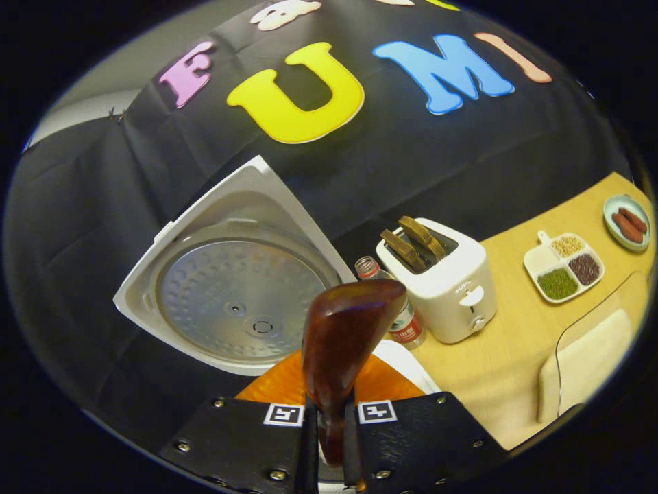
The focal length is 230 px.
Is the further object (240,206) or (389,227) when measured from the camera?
(389,227)

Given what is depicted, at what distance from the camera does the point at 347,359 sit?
69mm

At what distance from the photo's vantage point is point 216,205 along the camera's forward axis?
0.468ft

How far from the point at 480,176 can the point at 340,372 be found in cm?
58.6

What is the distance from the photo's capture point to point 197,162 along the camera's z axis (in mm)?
533

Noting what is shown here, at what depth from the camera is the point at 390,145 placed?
45.9 cm

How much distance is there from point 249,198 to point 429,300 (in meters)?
0.249

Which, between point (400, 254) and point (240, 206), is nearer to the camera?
point (240, 206)

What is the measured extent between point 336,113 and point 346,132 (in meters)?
0.061

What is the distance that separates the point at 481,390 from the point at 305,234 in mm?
341

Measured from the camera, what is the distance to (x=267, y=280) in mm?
186

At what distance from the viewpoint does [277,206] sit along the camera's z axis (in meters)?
0.156

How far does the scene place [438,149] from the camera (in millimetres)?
436

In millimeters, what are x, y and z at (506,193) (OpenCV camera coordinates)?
(478, -165, 432)

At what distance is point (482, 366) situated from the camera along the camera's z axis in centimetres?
22.6

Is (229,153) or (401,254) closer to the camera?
(401,254)

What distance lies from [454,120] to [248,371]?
27.15 inches

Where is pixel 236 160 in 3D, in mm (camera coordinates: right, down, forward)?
(-255, -275, 534)

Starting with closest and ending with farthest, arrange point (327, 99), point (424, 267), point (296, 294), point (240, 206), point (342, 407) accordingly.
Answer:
point (342, 407) < point (240, 206) < point (296, 294) < point (424, 267) < point (327, 99)

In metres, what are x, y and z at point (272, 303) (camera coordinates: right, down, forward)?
(-0.053, 0.060, 0.198)

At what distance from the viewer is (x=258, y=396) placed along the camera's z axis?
0.072m

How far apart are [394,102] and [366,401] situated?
23.27 inches

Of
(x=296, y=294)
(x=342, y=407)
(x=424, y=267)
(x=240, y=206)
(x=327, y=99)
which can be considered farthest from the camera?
(x=327, y=99)
